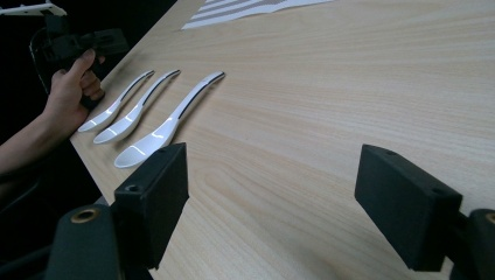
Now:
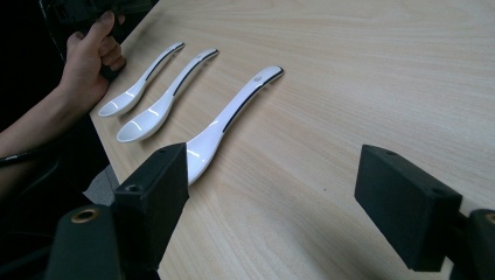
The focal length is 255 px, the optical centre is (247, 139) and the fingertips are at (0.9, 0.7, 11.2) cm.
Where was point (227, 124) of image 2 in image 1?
[180, 114]
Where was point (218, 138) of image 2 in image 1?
[174, 125]
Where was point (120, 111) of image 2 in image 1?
[98, 126]
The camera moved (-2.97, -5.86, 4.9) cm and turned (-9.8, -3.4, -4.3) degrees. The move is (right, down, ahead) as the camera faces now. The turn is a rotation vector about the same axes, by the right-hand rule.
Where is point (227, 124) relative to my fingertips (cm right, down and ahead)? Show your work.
Match in image 1: (180, 114)
Lens distortion: small
Without the rotation = (180, 114) rotated by (9.8, 3.4, 4.3) degrees = (198, 65)
Disparity in y = 65 − 124 = -59 px
Pixels from centre = 65 − 139 = -74 px
Depth = (focal length × move down − pixels from centre × move ahead) ÷ disparity = (255 × (-5.86) − (-74) × 4.9) ÷ (-59) = (-1494.3 − (-362.6)) ÷ (-59) = -1131.7 ÷ (-59) = 19.2 cm
Right of the camera = (x − centre x) × depth ÷ focal length = (227 − 247) × 19.2 ÷ 255 = -1.5 cm
Down from the camera = (y − centre y) × depth ÷ focal length = (124 − 139) × 19.2 ÷ 255 = -1.1 cm
Offset = (right, down, depth) − fingertips = (-1.5, -1.1, 19.2) − (0.9, 0.7, 11.2) = (-2.4, -1.8, 8.0) cm
Between the fingers? no
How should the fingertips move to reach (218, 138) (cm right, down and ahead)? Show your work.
Match in image 1: (174, 125)
Lens distortion: small
Without the rotation = (174, 125) rotated by (9.8, 3.4, 4.3) degrees = (191, 76)
Disparity in y = 76 − 138 = -62 px
Pixels from centre = 76 − 139 = -63 px
Depth = (focal length × move down − pixels from centre × move ahead) ÷ disparity = (255 × (-5.86) − (-63) × 4.9) ÷ (-62) = (-1494.3 − (-308.7)) ÷ (-62) = -1185.6 ÷ (-62) = 19.1 cm
Right of the camera = (x − centre x) × depth ÷ focal length = (218 − 247) × 19.1 ÷ 255 = -2.2 cm
Down from the camera = (y − centre y) × depth ÷ focal length = (138 − 139) × 19.1 ÷ 255 = -0.1 cm
Offset = (right, down, depth) − fingertips = (-2.2, -0.1, 19.1) − (0.9, 0.7, 11.2) = (-3.1, -0.8, 7.9) cm
Between the fingers? no
